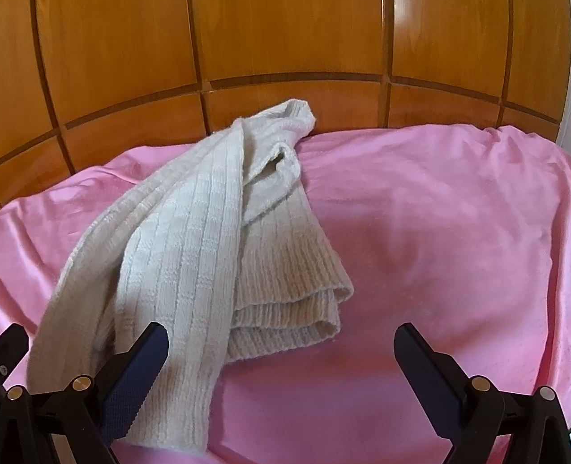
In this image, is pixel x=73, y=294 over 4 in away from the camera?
yes
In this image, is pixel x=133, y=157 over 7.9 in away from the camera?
yes
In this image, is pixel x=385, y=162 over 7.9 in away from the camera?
yes
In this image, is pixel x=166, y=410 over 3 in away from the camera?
yes
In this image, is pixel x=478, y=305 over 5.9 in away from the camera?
yes
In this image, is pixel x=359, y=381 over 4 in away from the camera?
yes
